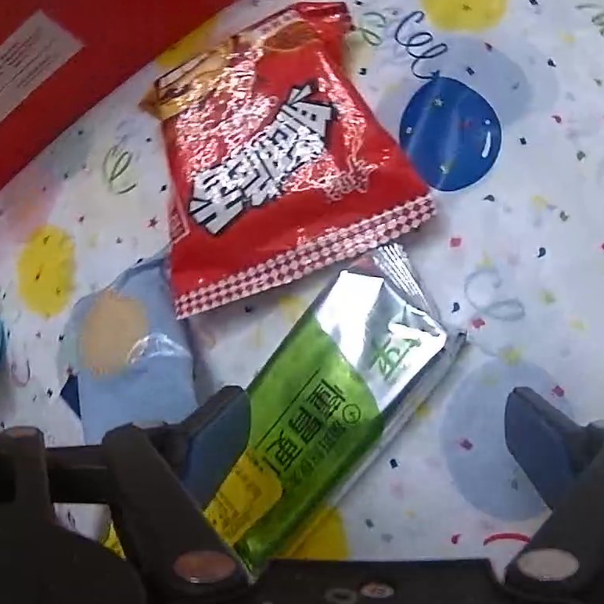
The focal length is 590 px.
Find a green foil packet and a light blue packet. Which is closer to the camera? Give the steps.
Green foil packet: at (337, 396), depth: about 18.2 cm
Light blue packet: at (134, 349), depth: about 20.4 cm
Depths: 18.2 < 20.4
Answer: green foil packet
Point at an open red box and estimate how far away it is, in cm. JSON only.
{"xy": [24, 44], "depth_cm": 21.6}
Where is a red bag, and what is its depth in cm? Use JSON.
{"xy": [275, 153], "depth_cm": 20.5}
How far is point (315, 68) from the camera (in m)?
0.206
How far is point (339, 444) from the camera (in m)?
0.179
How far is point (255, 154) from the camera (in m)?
0.206
